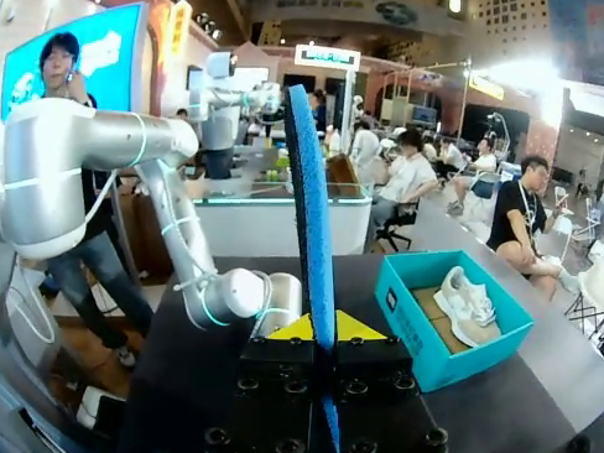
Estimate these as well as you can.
The depth of the surface at x=291, y=4 is 481 centimeters.
Of the surface at x=443, y=72 and the surface at x=532, y=279, the more distant from the viewpoint is the surface at x=443, y=72.
Along the camera's viewing axis, the surface at x=485, y=364 is 44 centimeters out.
Of the surface at x=469, y=258 and the surface at x=449, y=165, the one in front from the camera's view is the surface at x=469, y=258.
The range from the camera to the surface at x=271, y=211 is 135 centimeters.
